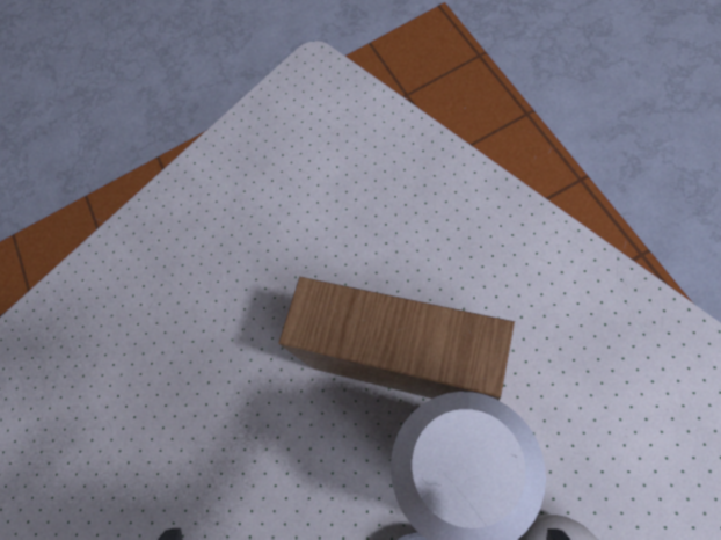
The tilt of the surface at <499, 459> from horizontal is 0°.
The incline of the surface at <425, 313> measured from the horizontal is 0°.
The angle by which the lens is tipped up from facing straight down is 22°.
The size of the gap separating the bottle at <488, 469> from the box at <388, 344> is 0.6 cm.
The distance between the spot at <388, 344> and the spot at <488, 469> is 10.8 cm.
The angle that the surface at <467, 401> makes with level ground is 67°.
